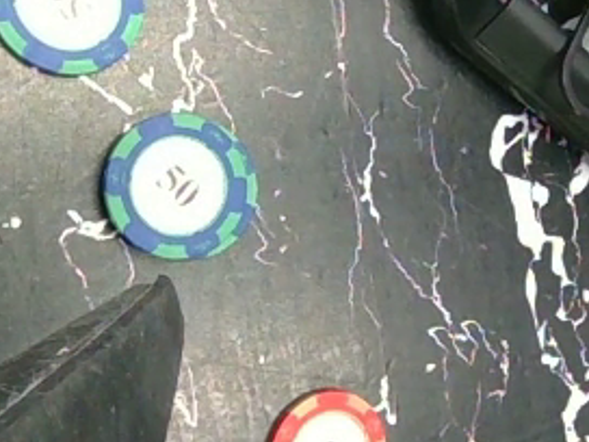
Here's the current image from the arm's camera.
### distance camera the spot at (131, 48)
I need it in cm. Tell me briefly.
Its depth is about 26.1 cm.

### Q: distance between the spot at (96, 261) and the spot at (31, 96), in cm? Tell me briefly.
Looks like 4.6 cm.

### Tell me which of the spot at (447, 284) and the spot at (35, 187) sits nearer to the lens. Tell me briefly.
The spot at (35, 187) is in front.

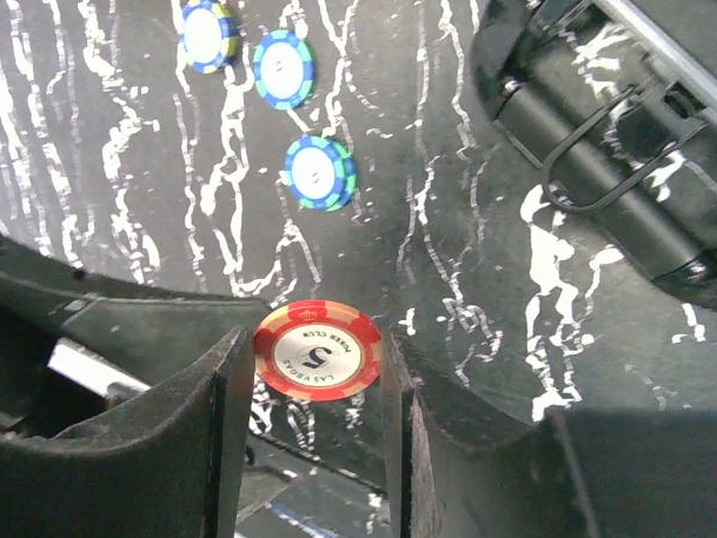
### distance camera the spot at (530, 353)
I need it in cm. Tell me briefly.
Its depth is about 25.1 cm.

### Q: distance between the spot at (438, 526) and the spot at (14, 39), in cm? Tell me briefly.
Looks like 49.9 cm.

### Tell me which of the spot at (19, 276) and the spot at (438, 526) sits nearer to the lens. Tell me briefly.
The spot at (438, 526) is in front.

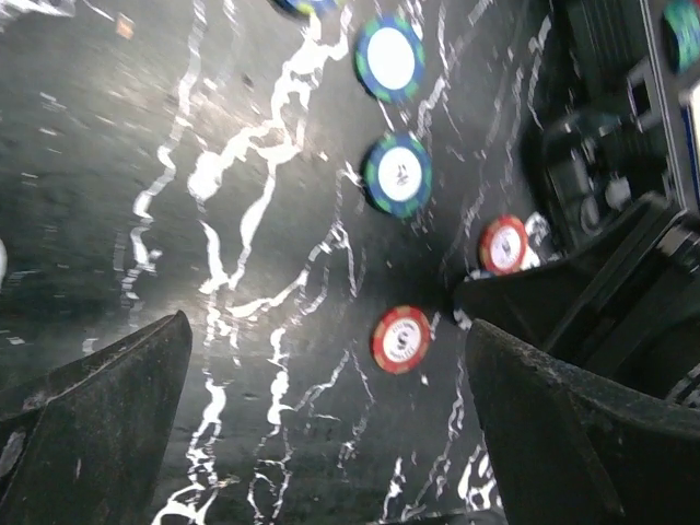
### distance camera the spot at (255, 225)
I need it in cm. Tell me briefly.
Its depth is about 21.9 cm.

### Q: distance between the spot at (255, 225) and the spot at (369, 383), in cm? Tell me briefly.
Looks like 11.5 cm.

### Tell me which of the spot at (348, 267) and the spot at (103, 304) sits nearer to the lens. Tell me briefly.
The spot at (103, 304) is in front.

